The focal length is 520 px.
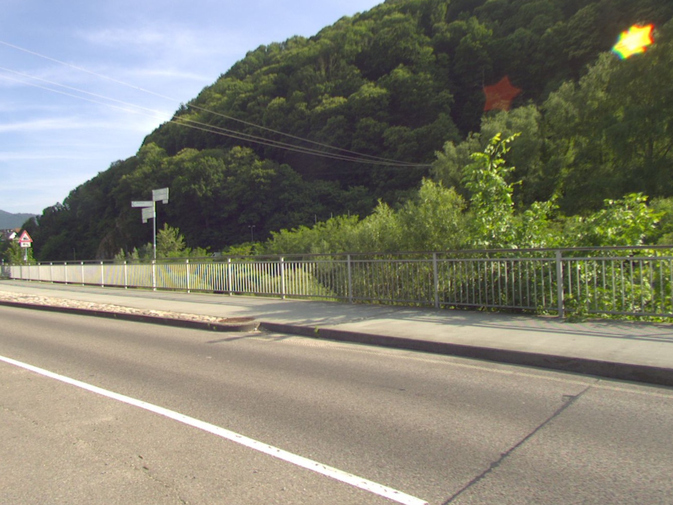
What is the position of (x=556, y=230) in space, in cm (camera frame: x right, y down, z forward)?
(448, -45, 1147)

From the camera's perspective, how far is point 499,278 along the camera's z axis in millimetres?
10768

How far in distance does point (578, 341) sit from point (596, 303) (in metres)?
2.70

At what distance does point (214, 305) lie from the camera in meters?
12.8

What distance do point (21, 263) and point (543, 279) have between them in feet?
123

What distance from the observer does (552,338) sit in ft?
23.5

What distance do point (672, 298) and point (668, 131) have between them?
59649mm

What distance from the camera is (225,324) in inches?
398

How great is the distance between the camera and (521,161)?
70.1 metres

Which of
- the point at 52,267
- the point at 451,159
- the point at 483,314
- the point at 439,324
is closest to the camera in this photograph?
the point at 439,324

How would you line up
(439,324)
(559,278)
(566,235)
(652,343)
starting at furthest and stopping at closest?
(566,235), (559,278), (439,324), (652,343)

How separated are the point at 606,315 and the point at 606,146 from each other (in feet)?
214

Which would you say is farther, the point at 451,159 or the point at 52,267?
the point at 451,159

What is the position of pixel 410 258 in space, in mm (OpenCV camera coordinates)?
(1563, 121, 11733)

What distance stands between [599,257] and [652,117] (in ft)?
189

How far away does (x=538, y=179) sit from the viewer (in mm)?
68058

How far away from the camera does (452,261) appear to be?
1122cm

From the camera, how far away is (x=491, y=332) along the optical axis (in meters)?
7.88

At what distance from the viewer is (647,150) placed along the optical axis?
193 feet

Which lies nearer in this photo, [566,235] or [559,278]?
[559,278]

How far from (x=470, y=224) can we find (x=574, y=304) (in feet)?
9.15

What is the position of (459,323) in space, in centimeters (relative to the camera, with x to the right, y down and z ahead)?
(193, 110, 870)

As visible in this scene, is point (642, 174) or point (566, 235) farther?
point (642, 174)
